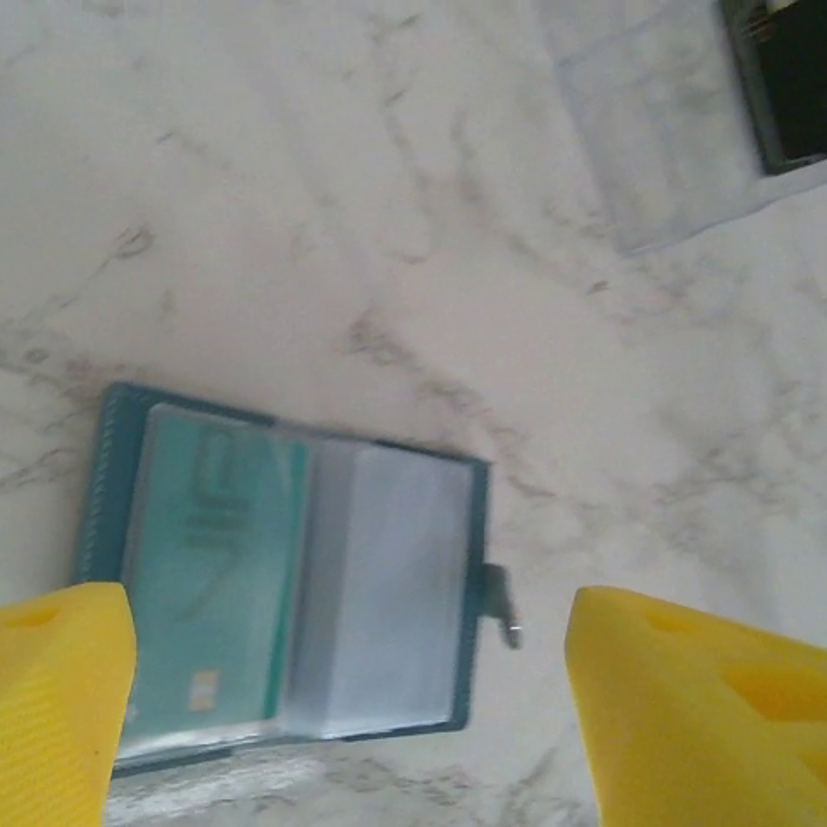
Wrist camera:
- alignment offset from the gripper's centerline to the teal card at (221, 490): 0.038 metres left and 0.044 metres down.
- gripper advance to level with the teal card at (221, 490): 0.090 metres.
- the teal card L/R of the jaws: Left.
